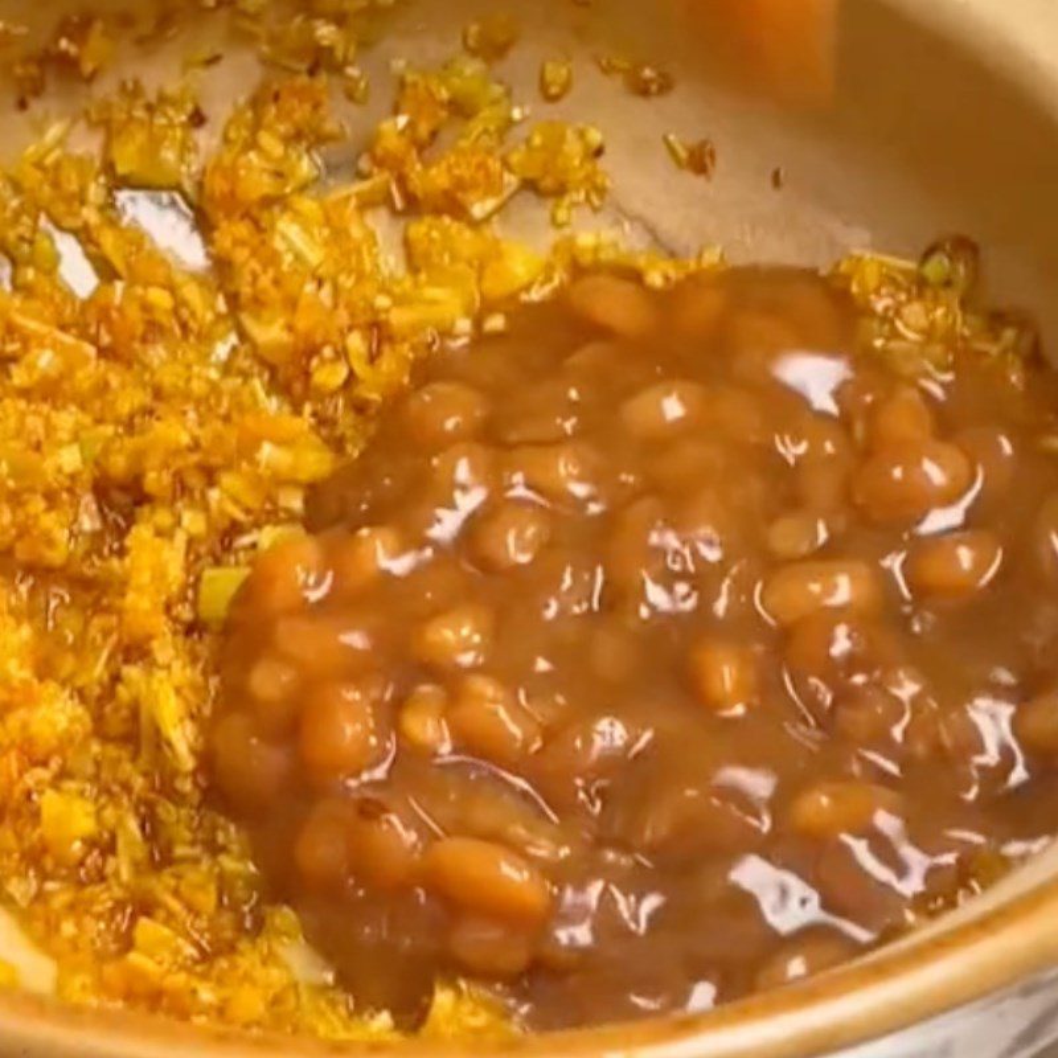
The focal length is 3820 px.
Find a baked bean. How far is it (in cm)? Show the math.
Position in the image: (487, 880)
Endpoints: (425, 854), (550, 907)
Size in pixels = √((550 - 425)² + (907 - 854)²) = 136 px
Real size ≈ 1.2 cm
Depth = focal length × real size / size in pixels = 3820 × 1.2 / 136 = 33.7 cm
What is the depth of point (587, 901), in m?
0.355
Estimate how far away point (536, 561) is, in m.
0.372
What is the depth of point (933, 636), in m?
0.370
